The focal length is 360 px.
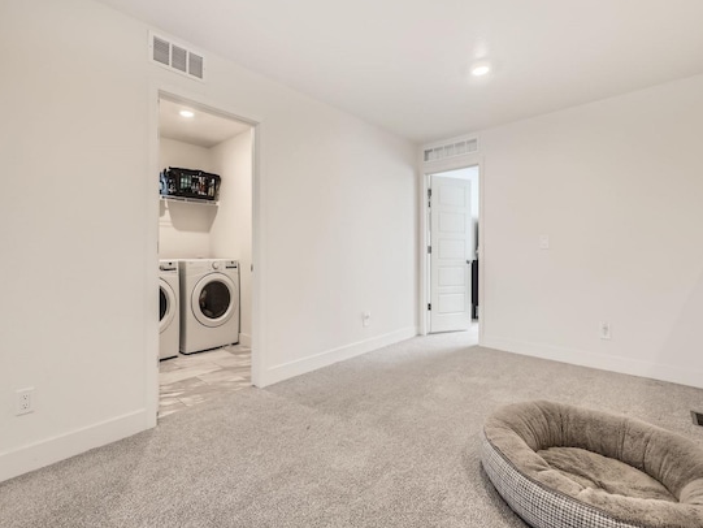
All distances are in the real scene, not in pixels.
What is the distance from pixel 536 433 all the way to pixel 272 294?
194cm

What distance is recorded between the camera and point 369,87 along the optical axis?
9.75 ft

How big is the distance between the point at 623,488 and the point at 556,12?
2349 millimetres

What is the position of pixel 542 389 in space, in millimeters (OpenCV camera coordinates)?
(1431, 936, 2837)

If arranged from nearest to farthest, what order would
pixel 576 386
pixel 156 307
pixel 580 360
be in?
pixel 156 307
pixel 576 386
pixel 580 360

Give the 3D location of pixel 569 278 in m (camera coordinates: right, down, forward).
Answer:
(2.03, 0.13, 3.48)

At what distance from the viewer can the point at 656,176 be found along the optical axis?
3.02 meters

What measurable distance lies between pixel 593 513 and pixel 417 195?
12.1 feet

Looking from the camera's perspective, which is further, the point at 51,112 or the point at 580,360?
the point at 580,360

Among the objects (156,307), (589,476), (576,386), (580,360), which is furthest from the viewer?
(580,360)

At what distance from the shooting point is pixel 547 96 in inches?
124

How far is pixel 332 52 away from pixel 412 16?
0.62 m

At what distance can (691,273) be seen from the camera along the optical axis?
2.90 meters

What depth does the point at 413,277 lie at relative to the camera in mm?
4495

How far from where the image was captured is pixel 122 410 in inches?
80.7

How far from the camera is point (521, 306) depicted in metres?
3.80

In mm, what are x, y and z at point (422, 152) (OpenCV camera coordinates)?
(873, -1382, 4477)

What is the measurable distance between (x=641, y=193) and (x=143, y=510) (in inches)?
155

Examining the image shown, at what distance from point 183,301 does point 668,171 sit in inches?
176

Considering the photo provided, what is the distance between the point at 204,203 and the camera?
4.32 m

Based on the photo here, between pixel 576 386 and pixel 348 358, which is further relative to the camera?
pixel 348 358

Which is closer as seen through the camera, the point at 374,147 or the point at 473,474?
the point at 473,474

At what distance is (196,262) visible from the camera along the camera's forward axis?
3.71 meters
